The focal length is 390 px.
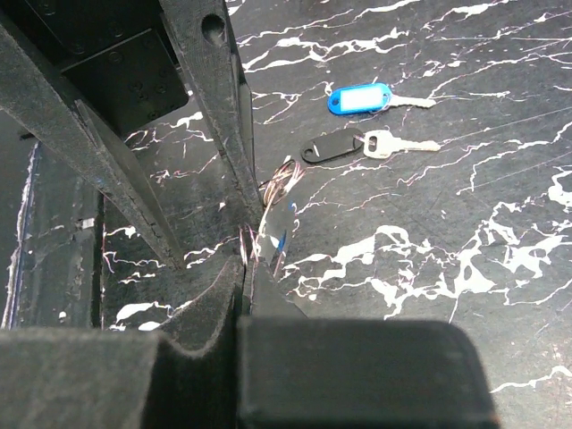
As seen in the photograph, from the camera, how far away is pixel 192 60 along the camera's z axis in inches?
5.11

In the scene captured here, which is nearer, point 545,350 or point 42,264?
point 545,350

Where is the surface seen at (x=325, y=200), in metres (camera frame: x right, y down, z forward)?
(0.028, -0.010, 0.278)

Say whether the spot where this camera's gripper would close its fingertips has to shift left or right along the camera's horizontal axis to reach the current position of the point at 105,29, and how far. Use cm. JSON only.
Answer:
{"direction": "left", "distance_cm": 5.1}

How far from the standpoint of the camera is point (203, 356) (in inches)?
1.70

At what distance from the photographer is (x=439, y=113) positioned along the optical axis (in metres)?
0.30

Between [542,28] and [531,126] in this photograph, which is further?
[542,28]

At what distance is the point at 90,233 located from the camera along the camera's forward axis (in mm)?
300

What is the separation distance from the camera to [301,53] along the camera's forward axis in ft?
1.17

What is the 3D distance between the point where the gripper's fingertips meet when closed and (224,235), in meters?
0.13

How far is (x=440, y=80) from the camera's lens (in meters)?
0.31

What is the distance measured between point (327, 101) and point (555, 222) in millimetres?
180

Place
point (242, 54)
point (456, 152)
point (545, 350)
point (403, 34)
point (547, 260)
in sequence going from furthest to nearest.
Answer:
1. point (242, 54)
2. point (403, 34)
3. point (456, 152)
4. point (547, 260)
5. point (545, 350)

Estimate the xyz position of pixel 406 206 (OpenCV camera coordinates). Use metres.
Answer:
(0.081, -0.006, 0.267)

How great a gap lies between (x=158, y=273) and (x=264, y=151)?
123 mm

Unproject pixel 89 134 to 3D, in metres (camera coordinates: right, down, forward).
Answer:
(-0.069, -0.028, 0.132)

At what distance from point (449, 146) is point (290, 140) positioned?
4.61 inches

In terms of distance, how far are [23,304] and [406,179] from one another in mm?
296

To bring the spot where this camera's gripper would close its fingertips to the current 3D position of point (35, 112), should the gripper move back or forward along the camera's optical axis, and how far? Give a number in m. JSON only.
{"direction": "back", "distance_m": 0.027}

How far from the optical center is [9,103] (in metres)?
0.12

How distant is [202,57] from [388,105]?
206 millimetres

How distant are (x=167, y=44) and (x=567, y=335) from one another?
0.816ft

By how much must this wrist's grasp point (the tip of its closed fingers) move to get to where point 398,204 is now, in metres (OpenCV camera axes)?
(0.091, -0.026, 0.120)

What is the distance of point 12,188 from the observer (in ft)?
1.10

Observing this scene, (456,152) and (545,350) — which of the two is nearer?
(545,350)

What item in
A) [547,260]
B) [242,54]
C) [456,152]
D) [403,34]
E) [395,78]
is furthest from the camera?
[242,54]

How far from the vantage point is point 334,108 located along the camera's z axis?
0.31 metres
